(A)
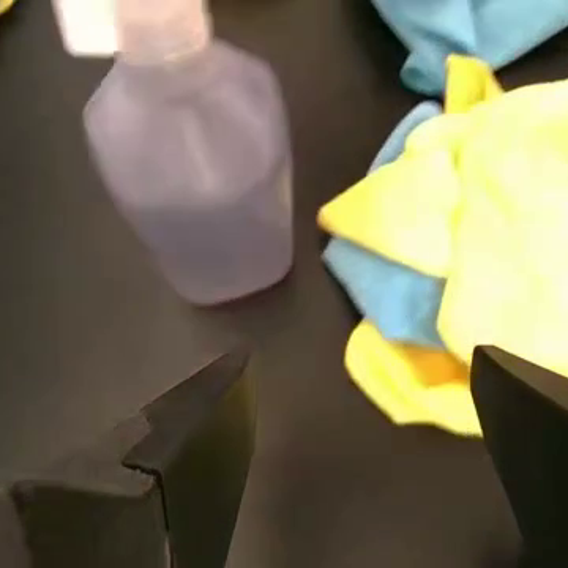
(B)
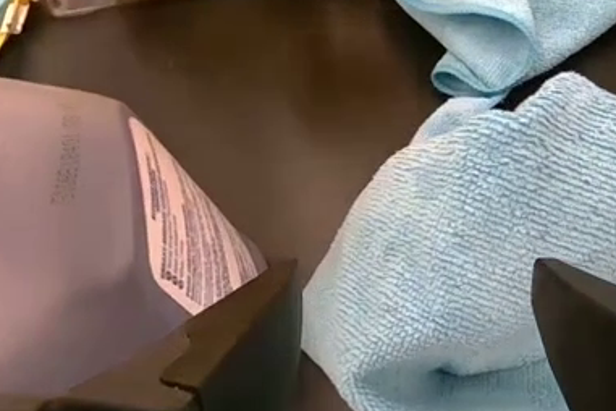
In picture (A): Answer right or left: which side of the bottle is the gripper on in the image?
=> right
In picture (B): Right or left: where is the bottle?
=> left
